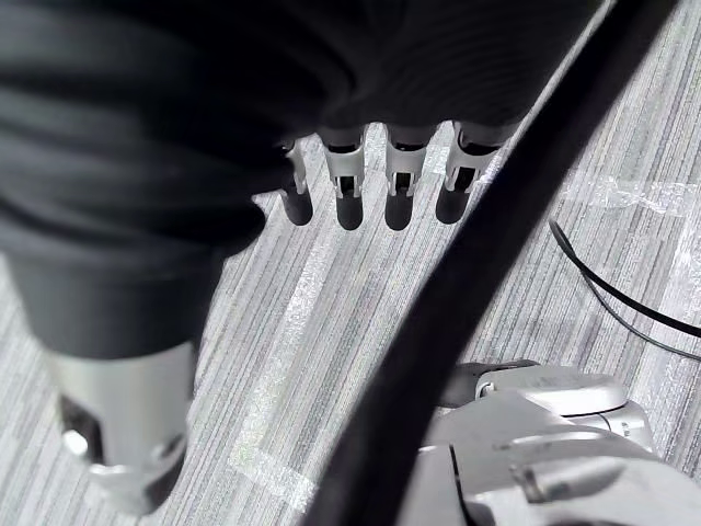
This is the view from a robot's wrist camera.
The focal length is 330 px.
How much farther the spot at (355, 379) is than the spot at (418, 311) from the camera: 52cm.
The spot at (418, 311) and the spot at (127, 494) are 8cm apart.
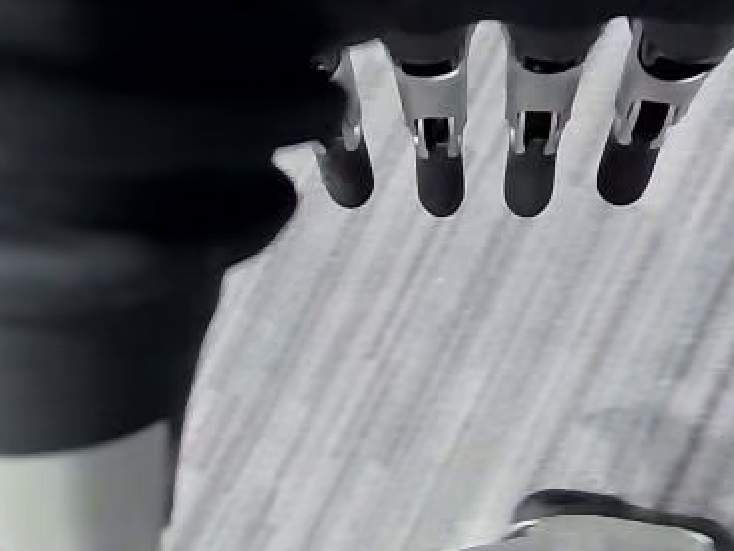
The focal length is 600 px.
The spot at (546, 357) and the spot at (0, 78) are 58cm apart.
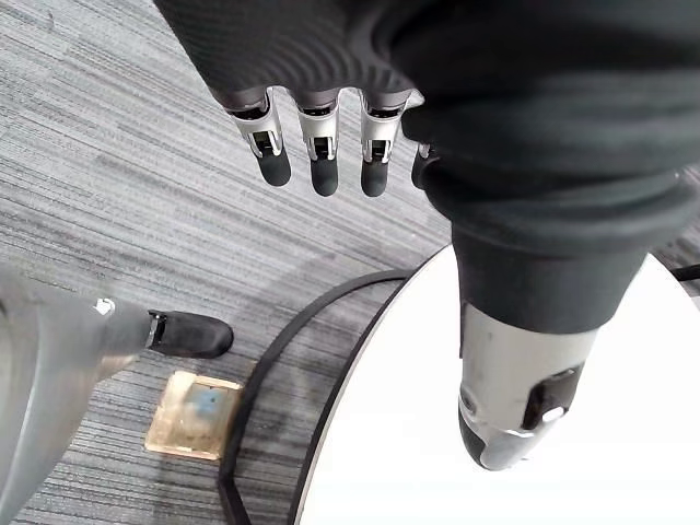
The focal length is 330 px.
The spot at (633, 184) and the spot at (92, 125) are 71cm apart.
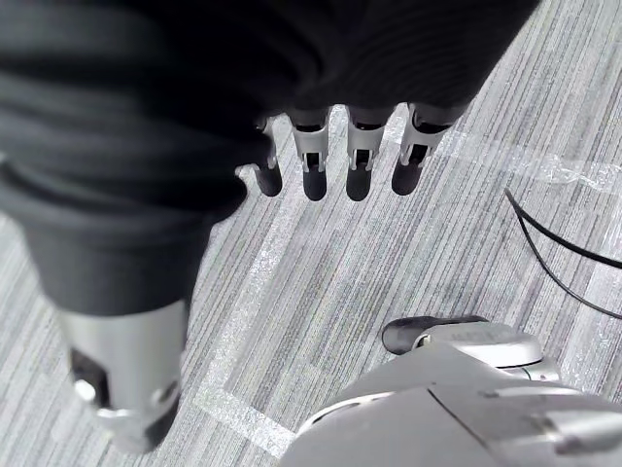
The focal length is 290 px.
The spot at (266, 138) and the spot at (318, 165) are 11cm apart.
